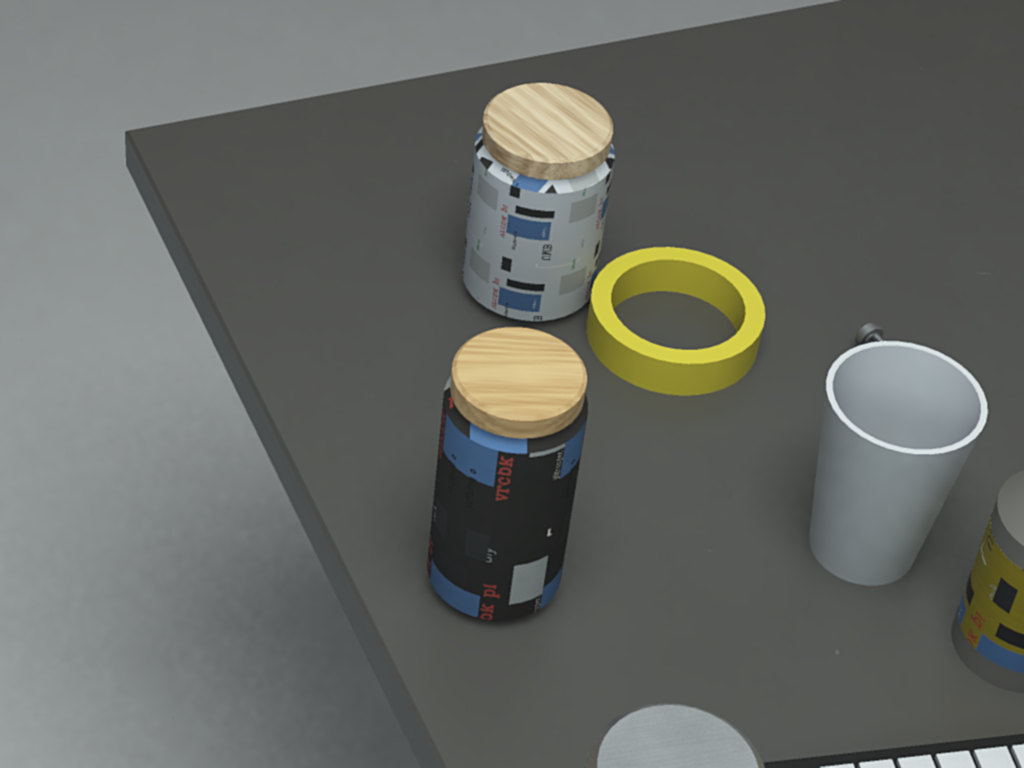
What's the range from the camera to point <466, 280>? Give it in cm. 123.1 cm
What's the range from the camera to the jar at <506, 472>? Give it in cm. 98.7 cm
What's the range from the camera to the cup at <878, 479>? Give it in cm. 104.1 cm
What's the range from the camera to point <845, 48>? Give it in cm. 145.4 cm
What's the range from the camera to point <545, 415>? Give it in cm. 97.0 cm
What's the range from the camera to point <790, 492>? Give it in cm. 114.8 cm
